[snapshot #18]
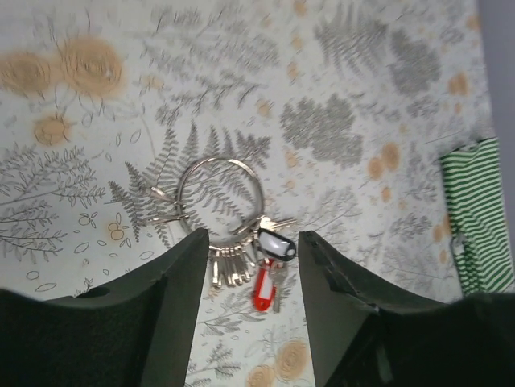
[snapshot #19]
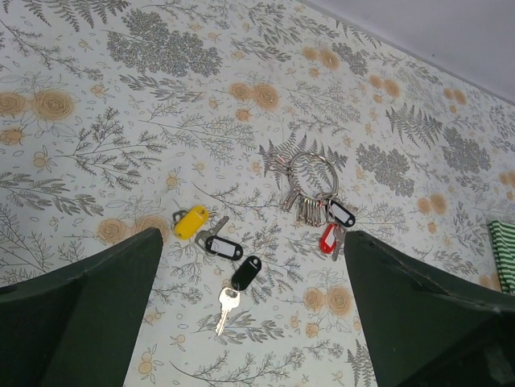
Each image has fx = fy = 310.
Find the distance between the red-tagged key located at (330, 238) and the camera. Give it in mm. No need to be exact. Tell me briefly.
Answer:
442 mm, roughly.
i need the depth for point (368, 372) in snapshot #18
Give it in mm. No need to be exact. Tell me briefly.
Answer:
Roughly 63 mm.
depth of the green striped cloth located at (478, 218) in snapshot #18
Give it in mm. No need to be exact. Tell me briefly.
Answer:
Estimated at 548 mm.
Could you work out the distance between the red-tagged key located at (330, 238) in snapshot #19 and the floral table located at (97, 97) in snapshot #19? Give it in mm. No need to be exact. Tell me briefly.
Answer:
Just about 351 mm.
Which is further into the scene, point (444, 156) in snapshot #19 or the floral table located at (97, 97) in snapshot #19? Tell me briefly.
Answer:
Point (444, 156) in snapshot #19, I'd say.
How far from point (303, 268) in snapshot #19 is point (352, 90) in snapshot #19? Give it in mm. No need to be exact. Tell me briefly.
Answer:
Looks like 339 mm.
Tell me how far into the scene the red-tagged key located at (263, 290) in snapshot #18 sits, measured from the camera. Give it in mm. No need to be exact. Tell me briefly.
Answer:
About 294 mm.
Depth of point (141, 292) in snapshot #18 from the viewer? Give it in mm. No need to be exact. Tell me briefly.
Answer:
That's 73 mm.
